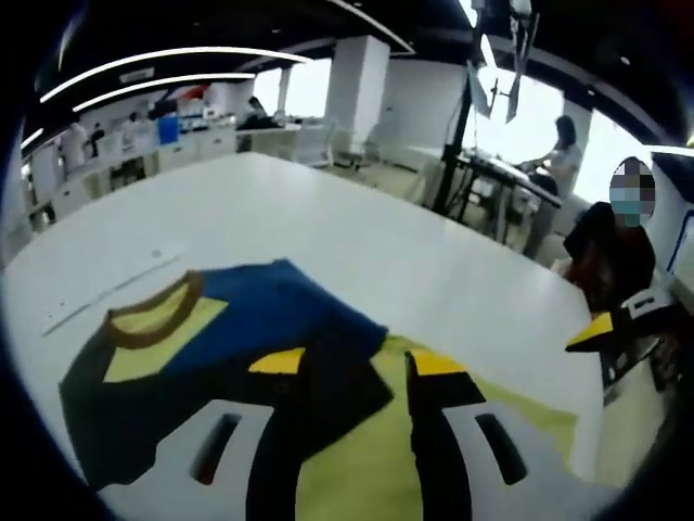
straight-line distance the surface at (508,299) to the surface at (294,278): 275 millimeters
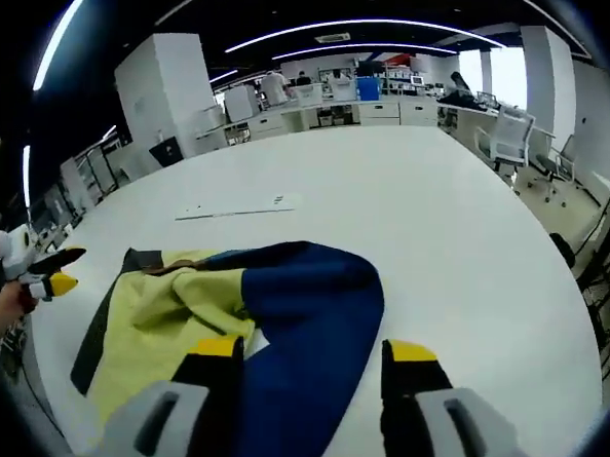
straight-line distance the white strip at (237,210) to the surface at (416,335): 350 millimeters
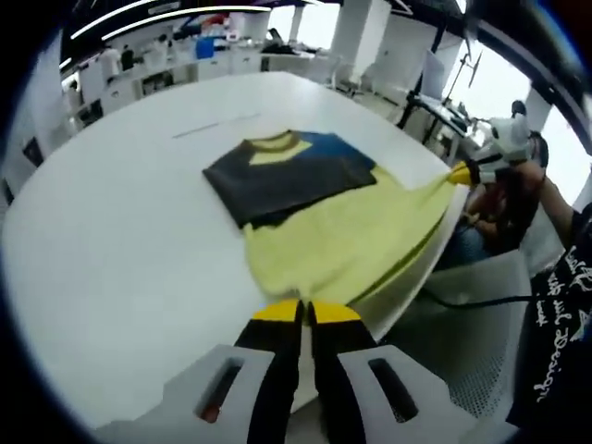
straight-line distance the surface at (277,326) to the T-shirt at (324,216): 226 millimeters
